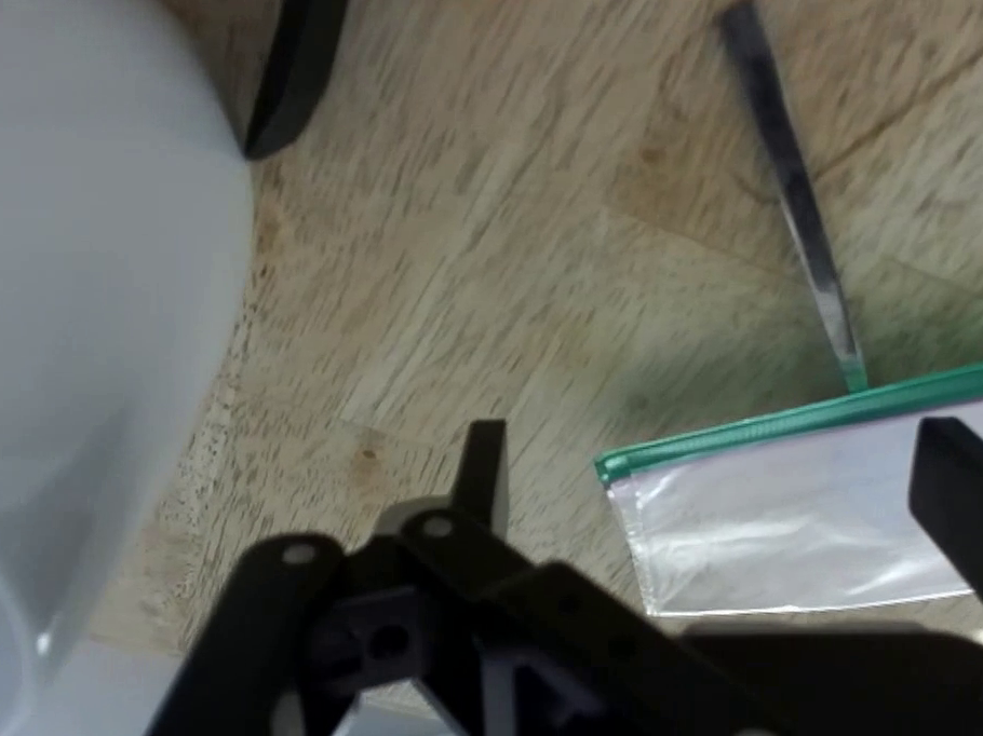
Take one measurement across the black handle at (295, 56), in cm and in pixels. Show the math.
Actual span ≈ 1.2 cm
Edge pixels: (268, 49), (332, 67)
Span in pixels = √((332 - 268)² + (67 - 49)²) = 66 px
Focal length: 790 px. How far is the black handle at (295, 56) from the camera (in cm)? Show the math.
Distance from the camera = focal length × actual span / span in pixels = 790 × 1.2 / 66 = 14.4 cm
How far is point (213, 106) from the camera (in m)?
0.137
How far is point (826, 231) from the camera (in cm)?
17.2
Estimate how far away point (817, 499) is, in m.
0.214
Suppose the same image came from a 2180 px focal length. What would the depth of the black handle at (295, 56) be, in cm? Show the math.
Distance from the camera = focal length × actual span / span in pixels = 2180 × 1.2 / 66 = 39.6 cm
